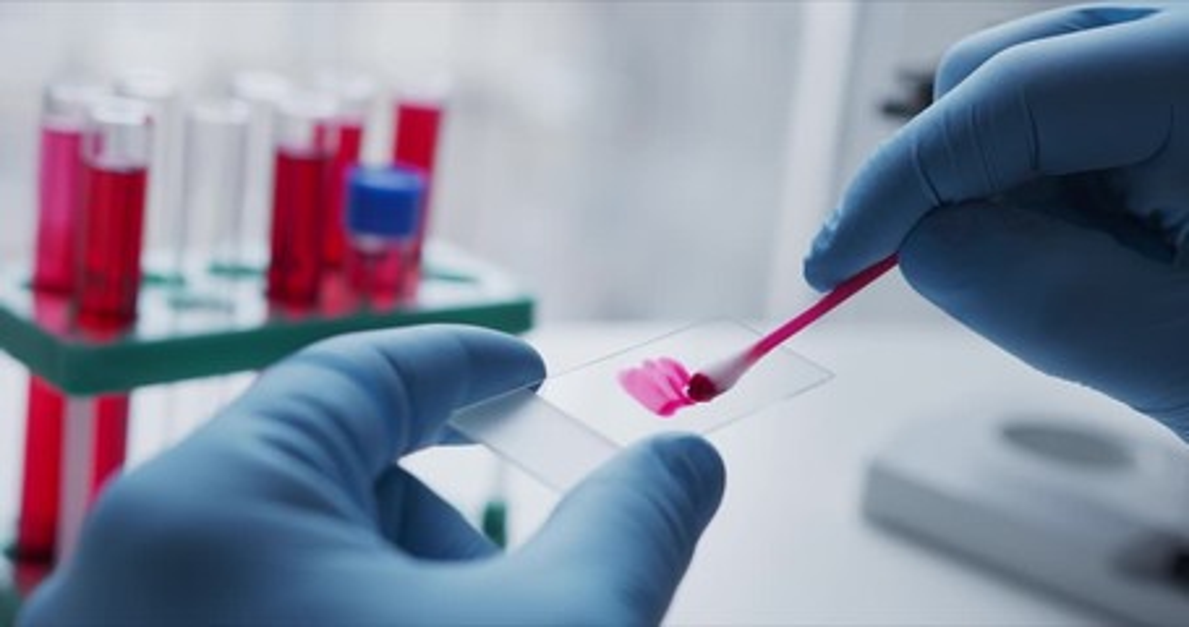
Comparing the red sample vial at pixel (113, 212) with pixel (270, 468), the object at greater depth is the red sample vial at pixel (113, 212).
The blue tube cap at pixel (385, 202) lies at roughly 54.1 centimetres from the camera.
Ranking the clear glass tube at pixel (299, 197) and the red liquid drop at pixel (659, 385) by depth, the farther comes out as the clear glass tube.
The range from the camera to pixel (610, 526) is 36.7 centimetres.
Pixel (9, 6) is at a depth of 58.6 centimetres.
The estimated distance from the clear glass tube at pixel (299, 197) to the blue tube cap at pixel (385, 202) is 2.0 centimetres.
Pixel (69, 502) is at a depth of 51.1 centimetres.
